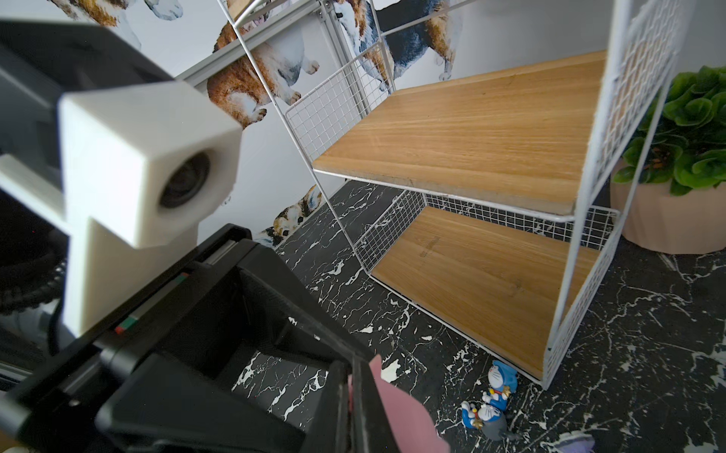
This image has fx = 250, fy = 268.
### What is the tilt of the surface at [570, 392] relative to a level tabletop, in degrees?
0°

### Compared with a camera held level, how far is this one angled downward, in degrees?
37°

